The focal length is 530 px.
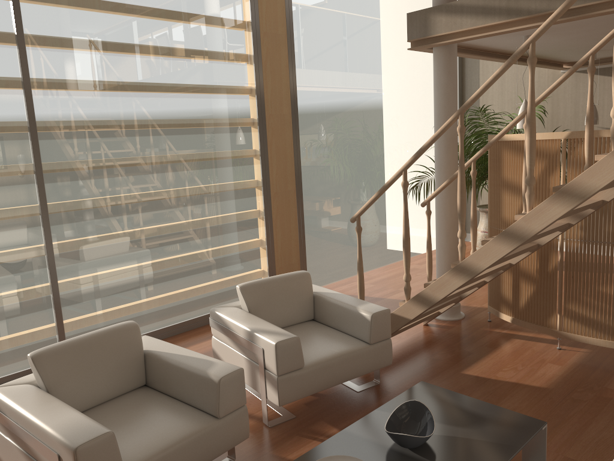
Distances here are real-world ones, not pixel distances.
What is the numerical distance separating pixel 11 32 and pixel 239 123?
2.04 metres

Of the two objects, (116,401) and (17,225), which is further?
(17,225)

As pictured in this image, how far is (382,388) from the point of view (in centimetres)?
361

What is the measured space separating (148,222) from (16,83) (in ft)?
4.73

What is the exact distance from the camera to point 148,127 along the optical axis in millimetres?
4501

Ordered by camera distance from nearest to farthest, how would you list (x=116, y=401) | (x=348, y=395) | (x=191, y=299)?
1. (x=116, y=401)
2. (x=348, y=395)
3. (x=191, y=299)

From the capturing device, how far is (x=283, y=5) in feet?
17.8

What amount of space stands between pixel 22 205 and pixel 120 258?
33.7 inches

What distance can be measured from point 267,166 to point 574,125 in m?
4.25

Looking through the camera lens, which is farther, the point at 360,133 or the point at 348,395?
the point at 360,133

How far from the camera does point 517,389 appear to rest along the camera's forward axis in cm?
348

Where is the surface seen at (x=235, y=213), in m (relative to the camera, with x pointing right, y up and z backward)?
(-0.70, 0.16, -5.22)

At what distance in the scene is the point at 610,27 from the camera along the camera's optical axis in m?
4.47

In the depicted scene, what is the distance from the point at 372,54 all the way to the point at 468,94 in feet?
7.12

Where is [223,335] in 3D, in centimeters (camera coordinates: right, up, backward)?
(-55, -70, -354)

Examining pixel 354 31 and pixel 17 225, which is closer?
pixel 17 225

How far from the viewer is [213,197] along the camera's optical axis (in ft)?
16.5

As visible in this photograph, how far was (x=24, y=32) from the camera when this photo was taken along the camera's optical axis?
3.78 metres

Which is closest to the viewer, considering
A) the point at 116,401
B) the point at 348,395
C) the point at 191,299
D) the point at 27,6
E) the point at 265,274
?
the point at 116,401

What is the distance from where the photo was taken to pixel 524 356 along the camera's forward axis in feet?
13.0

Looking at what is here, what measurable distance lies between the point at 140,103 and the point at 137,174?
594 millimetres

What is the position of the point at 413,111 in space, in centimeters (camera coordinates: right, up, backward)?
(144, 161, -719)

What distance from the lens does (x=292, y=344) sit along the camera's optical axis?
9.96 feet
